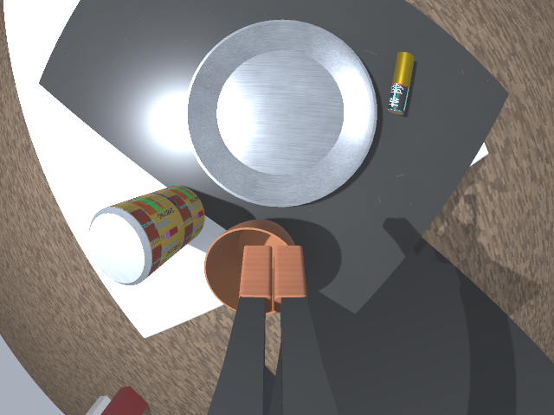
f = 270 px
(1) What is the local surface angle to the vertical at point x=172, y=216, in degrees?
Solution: 0°.
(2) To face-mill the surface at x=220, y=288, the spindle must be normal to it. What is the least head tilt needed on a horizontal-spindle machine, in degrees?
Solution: 4°.
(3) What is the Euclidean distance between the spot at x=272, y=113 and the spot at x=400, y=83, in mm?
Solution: 133 millimeters.
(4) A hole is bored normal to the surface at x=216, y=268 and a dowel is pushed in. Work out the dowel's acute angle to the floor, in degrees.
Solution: 7°.
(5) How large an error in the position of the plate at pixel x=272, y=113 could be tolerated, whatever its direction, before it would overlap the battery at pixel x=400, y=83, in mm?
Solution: 15 millimeters.
